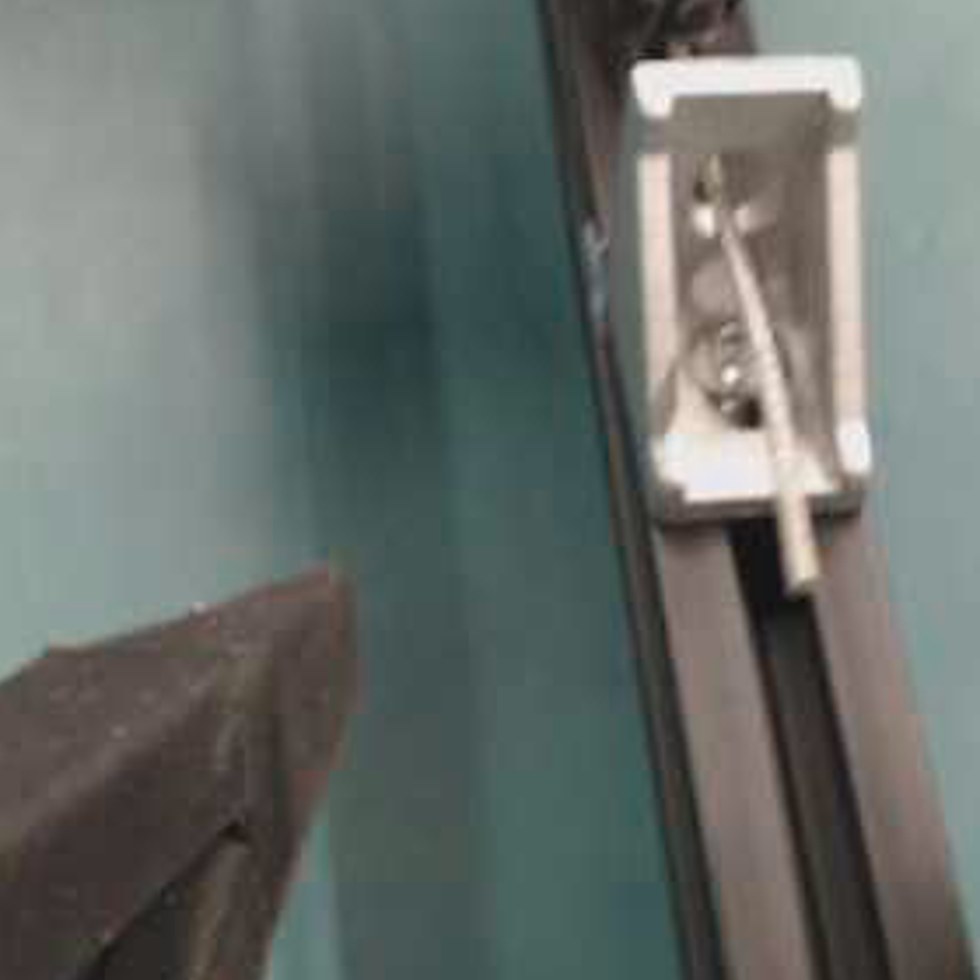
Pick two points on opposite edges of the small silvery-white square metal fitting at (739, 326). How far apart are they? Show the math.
Real span: about 3.8 cm
Endpoints: (731, 56), (745, 511)
Span in pixels = sqrt((745 - 731)^2 + (511 - 56)^2) = 455 px
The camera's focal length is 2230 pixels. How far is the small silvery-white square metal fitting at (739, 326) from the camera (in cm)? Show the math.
Depth = focal length * real span / span in pixels = 2230 * 3.8 / 455 = 18.6 cm
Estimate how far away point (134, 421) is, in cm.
23.2
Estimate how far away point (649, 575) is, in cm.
19.0
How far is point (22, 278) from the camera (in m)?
0.241
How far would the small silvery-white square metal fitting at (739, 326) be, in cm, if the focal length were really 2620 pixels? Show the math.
Depth = focal length * real span / span in pixels = 2620 * 3.8 / 455 = 21.9 cm
